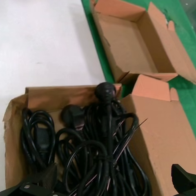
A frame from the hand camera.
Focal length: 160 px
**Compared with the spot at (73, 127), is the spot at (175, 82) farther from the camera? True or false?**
True.

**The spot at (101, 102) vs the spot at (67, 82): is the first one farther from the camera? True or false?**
False.

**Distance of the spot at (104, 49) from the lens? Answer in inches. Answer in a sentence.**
I'd estimate 15.4 inches.

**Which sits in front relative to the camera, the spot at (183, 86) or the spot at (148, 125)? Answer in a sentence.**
That would be the spot at (148, 125).

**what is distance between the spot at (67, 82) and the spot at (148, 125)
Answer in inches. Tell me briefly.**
Somewhere around 7.2 inches.

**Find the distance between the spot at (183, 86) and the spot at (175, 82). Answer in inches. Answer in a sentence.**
I get 1.6 inches.

